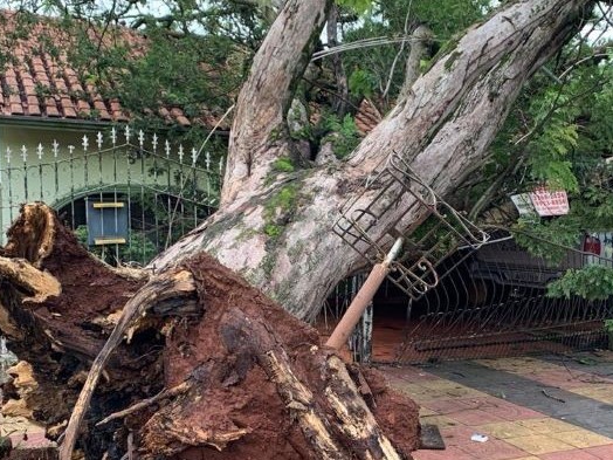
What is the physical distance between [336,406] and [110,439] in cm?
101

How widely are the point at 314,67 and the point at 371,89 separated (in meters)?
0.62

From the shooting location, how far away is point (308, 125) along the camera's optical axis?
17.3 ft

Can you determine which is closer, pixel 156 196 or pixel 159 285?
pixel 159 285

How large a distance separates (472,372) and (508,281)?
1.91 m

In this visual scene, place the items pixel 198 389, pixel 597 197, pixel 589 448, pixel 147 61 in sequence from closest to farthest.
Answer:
pixel 198 389
pixel 589 448
pixel 597 197
pixel 147 61

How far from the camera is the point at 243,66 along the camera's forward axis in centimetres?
780

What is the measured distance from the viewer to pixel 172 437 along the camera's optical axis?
2.41m

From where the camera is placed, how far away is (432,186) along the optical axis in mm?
4238

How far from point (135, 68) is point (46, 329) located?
5958mm

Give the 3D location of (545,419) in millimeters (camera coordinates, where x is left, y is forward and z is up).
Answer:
(-1945, 5582, -1547)

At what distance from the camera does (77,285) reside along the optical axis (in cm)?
301

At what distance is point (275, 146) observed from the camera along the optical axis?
15.0 ft

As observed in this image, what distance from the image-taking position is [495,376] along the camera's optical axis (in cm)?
724

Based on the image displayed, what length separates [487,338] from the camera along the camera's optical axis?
27.1 feet

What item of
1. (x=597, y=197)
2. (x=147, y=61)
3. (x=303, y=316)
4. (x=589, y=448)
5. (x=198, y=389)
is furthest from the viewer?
(x=147, y=61)

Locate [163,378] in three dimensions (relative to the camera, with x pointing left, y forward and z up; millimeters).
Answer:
(554, 2840, -580)

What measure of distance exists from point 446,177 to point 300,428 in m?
2.30

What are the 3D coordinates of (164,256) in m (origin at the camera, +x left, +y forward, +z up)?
(0.69, 3.58, -0.13)

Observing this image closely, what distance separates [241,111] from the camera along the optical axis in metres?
4.80

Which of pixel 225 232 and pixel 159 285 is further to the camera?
pixel 225 232

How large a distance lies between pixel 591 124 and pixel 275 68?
2.84m

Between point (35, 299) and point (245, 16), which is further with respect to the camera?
point (245, 16)
